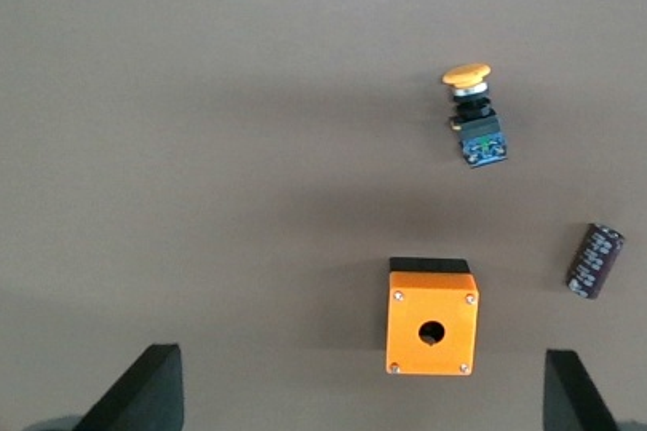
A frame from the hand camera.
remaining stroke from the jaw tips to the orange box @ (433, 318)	325 mm.
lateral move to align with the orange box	33 mm to the right.
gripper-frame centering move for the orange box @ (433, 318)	33 mm to the right / 124 mm down.
